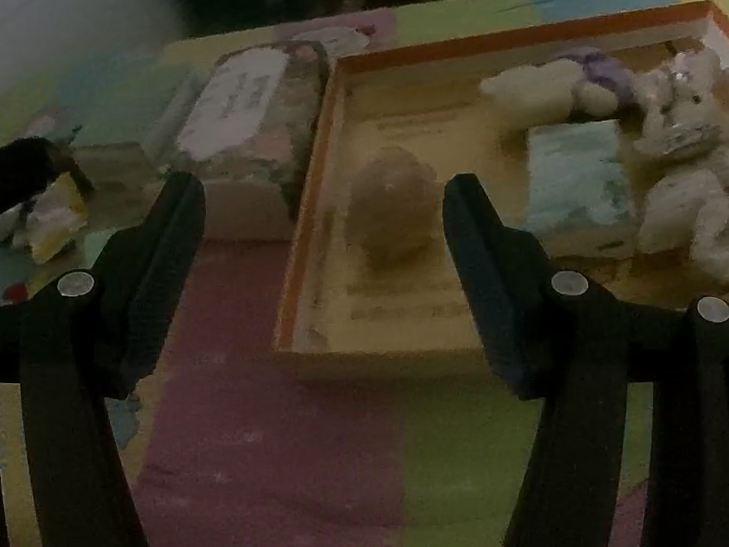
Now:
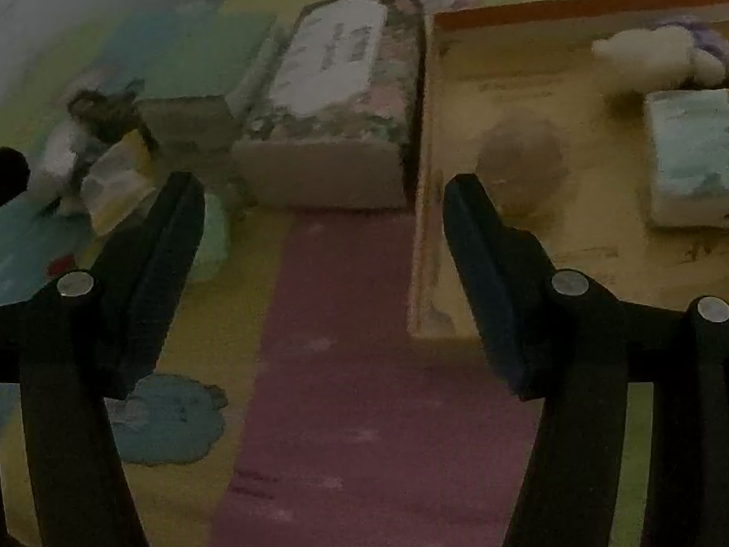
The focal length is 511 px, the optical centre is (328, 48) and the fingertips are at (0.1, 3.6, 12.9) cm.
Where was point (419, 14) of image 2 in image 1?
[321, 60]
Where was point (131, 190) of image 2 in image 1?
[66, 224]
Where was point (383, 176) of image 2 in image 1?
[268, 212]
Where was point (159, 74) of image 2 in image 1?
[94, 119]
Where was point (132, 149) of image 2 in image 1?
[65, 189]
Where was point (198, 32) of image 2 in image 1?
[125, 83]
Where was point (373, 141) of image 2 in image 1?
[256, 181]
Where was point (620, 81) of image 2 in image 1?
[507, 117]
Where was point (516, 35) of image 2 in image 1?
[418, 74]
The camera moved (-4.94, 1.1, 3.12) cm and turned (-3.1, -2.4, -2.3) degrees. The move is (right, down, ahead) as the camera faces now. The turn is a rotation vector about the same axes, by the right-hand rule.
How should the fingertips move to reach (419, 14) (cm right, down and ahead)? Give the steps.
Match in image 1: (321, 60)
Lens distortion: small
Corrected for the turn = (321, 60) rotated by (3.1, 2.4, 2.3) degrees = (342, 32)
Disparity in x = 342 − 419 = -77 px
Pixels from centre = 342 − 328 = 14 px
Depth = (focal length × move right − pixels from centre × move ahead) / disparity = (511 × (-4.94) − 14 × 3.12) / (-77) = (-2524.34 − 43.68) / (-77) = -2568.02 / (-77) = 33.4 cm
Right of the camera = (x − centre x) × depth / focal length = (419 − 328) × 33.4 / 511 = 5.9 cm
Down from the camera = (y − centre y) × depth / focal length = (14 − 48) × 33.4 / 511 = -2.2 cm
Offset = (right, down, depth) − fingertips = (5.9, -2.2, 33.4) − (0.1, 3.6, 12.9) = (5.8, -5.8, 20.5) cm
Would closing now pinch that exact spot? no
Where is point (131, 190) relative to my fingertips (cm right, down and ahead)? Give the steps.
Match in image 1: (66, 224)
Lens distortion: too large to triangulate
Estimated depth ≈ 25.4 cm
Right of the camera ≈ -10.6 cm
Down from the camera ≈ 7.7 cm
Offset = (right, down, depth) − fingertips = (-10.6, 7.7, 25.4) − (0.1, 3.6, 12.9) = (-10.7, 4.1, 12.5) cm
Would closing now pinch that exact spot? no
